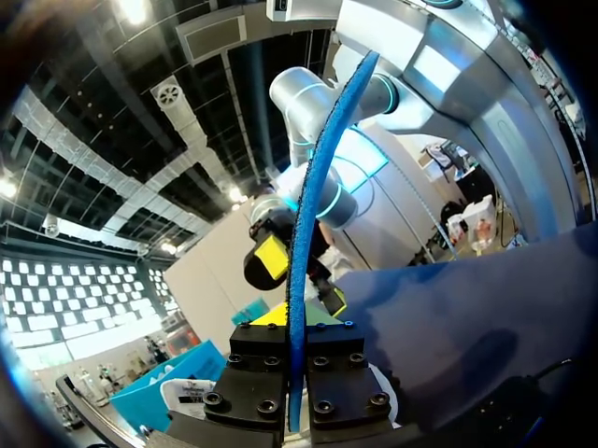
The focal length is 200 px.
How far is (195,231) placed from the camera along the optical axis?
20.328 ft

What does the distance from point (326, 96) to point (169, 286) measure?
286.5 cm

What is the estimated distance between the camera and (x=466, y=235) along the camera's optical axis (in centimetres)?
164.3

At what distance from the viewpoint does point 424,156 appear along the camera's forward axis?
2272mm

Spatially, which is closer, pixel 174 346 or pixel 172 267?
pixel 172 267

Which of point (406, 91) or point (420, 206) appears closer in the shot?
point (406, 91)

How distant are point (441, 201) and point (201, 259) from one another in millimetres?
3300

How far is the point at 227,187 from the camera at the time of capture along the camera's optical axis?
563.9 cm

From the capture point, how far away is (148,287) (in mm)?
5129

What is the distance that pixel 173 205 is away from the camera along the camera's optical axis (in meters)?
4.78

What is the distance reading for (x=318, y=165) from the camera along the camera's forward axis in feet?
0.24

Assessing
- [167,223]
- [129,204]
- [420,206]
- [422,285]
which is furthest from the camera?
[167,223]

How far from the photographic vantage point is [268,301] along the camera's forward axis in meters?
2.12

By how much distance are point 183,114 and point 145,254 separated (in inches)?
205.80

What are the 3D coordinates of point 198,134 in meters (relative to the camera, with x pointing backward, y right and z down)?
(-3.618, -2.184, -2.073)

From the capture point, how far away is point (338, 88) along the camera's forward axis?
0.35 meters

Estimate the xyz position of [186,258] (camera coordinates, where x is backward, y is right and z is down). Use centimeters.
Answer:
(-227.4, -145.0, 38.4)

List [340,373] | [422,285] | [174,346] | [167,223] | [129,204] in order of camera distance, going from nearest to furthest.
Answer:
[340,373] → [422,285] → [174,346] → [129,204] → [167,223]

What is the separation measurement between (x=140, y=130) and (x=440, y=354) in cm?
493.2

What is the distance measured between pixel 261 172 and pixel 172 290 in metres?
4.83

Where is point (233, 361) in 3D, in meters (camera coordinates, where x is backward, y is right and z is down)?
(-0.061, -0.025, 0.052)

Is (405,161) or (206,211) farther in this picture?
(206,211)

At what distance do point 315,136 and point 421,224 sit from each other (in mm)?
2409
